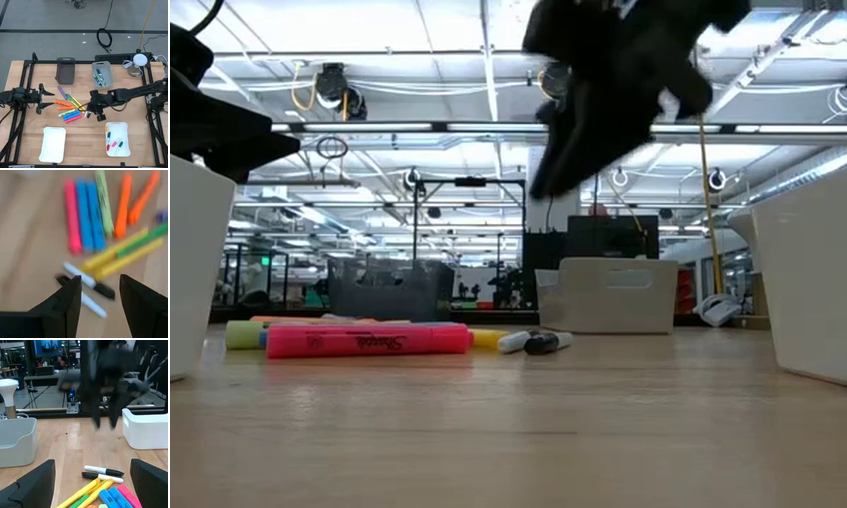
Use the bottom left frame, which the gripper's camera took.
With respect to the gripper, is the markers @ column 100, row 496 located on the left or on the right? -> right
How much reach is still needed along the approach axis to get level with the markers @ column 100, row 496? I need it in cm. -> 14.4 cm
